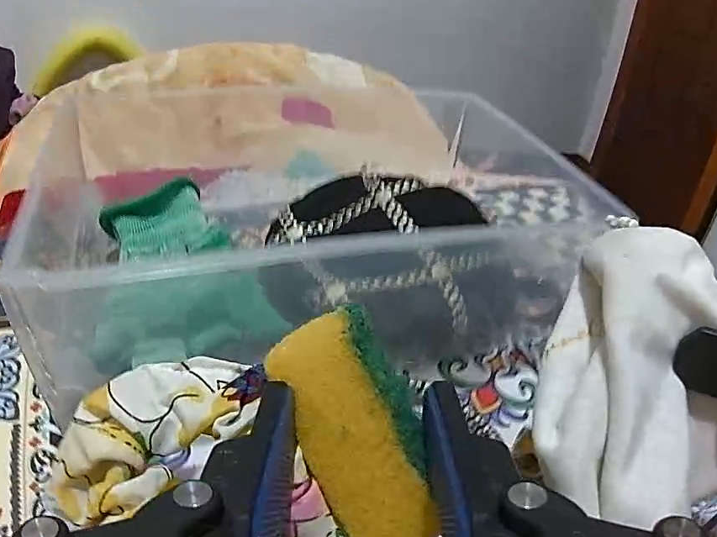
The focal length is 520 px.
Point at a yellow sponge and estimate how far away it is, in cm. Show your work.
Pixel: (359, 435)
Edges: (306, 460), (413, 413)
Span in pixels = √((413 − 306)² + (460 − 413)²) = 117 px
Physical span ≈ 2.8 cm
Depth = focal length × physical span / span in pixels = 520 × 2.8 / 117 = 12.4 cm
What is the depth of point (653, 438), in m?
0.111
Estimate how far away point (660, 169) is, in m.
1.976
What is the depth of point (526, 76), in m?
2.023
